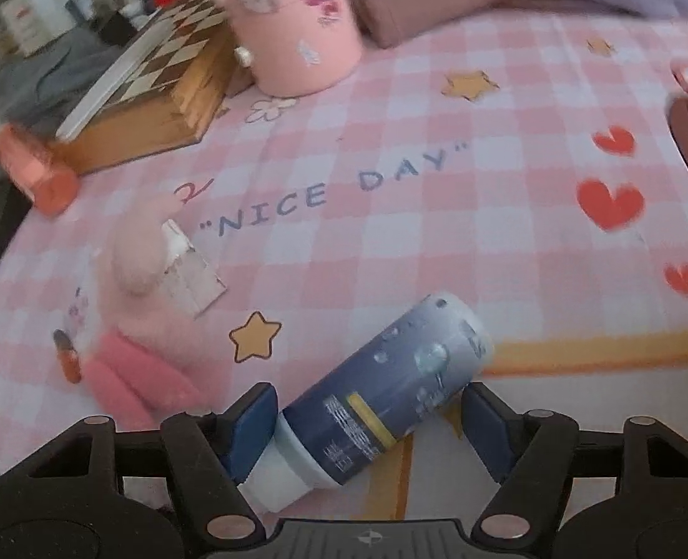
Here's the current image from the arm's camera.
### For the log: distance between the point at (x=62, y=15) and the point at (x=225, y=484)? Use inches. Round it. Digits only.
31

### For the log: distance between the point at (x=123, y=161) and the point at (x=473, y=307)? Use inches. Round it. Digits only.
12

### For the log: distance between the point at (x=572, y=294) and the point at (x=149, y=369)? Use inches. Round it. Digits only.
7

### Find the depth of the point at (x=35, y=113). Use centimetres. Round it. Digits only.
36

